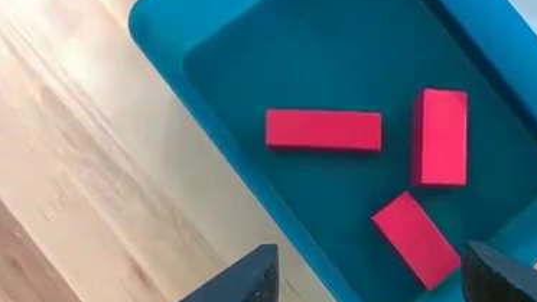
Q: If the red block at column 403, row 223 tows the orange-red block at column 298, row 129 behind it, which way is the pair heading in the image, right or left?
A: right
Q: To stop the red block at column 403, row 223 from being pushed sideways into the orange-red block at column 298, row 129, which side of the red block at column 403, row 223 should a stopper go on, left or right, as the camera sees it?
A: left
